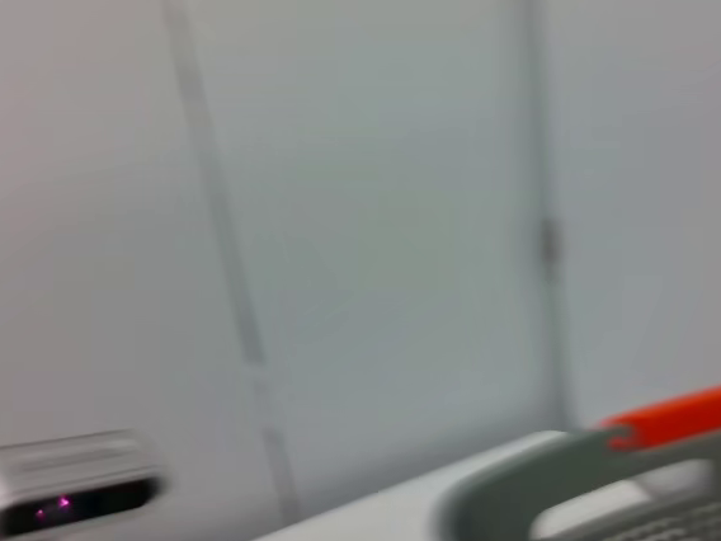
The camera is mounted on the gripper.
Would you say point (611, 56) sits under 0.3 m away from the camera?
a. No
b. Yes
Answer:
a. No
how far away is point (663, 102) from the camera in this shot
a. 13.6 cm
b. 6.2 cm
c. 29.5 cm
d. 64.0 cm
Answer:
d. 64.0 cm
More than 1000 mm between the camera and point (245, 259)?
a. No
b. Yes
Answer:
a. No
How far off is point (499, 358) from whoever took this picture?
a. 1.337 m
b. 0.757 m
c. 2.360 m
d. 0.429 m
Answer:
b. 0.757 m
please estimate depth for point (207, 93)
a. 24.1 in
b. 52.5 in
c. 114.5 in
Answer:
a. 24.1 in
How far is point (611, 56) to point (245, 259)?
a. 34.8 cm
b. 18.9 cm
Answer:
a. 34.8 cm
